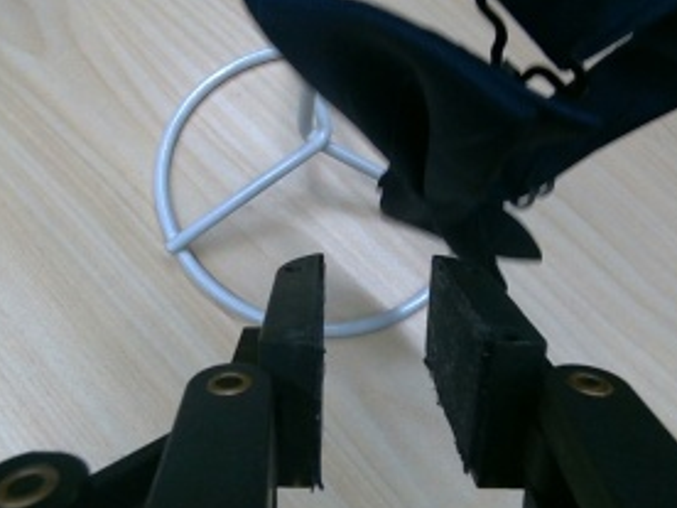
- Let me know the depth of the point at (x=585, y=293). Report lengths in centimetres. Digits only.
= 22.4
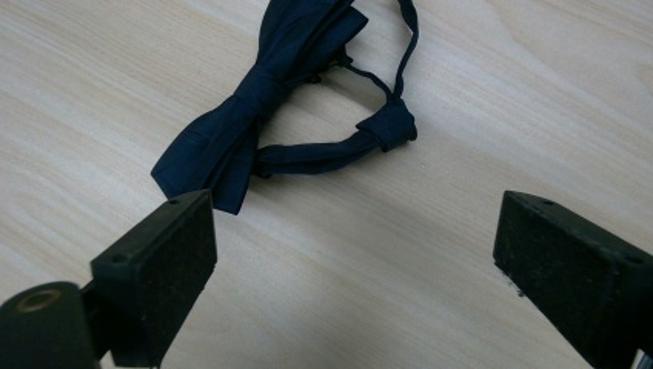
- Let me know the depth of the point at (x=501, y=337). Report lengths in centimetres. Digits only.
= 15.1
